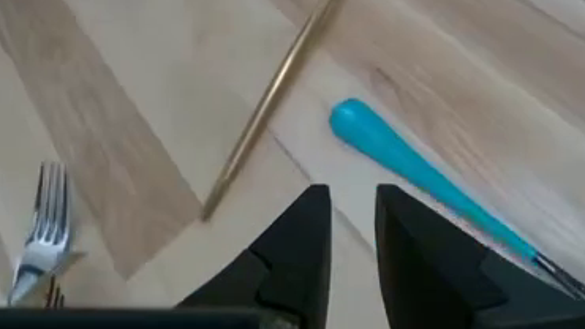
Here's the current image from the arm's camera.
To grab the turquoise-handled utensil at column 426, row 174 from the side while staying clear of the gold fork at column 305, row 46, approach from its right or left side, camera's view? Answer: right
For someone facing the camera, would it be right to tell them the turquoise-handled utensil at column 426, row 174 is on their right compared to the gold fork at column 305, row 46? Answer: no
